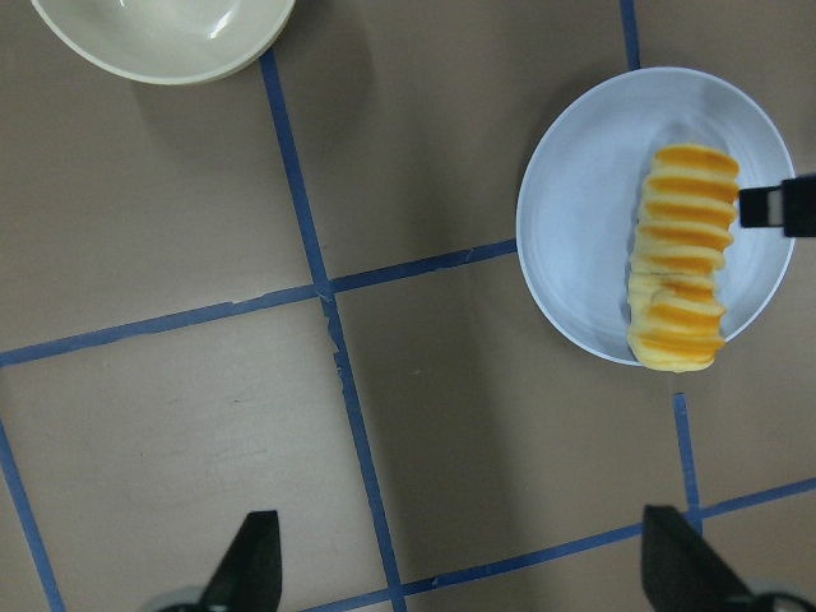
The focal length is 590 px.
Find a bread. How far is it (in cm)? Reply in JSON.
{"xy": [686, 211], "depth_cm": 38.4}
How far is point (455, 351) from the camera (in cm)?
42.9
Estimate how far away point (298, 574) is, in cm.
44.3
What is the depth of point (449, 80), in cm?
40.0
